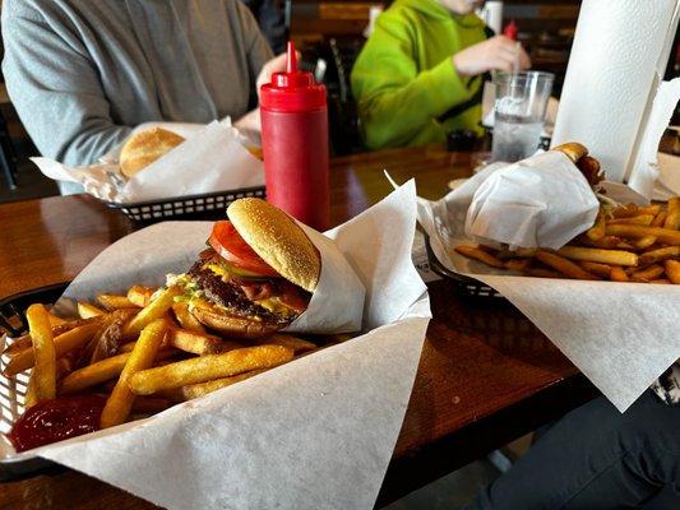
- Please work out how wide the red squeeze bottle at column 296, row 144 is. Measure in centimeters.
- 6.0 cm
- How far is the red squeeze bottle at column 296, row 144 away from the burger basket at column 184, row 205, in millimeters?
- 183 mm
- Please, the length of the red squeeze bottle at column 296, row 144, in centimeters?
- 16.8 cm
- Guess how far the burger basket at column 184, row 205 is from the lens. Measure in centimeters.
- 74.9 cm
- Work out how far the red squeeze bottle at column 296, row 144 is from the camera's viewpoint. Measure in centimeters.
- 63.0 cm
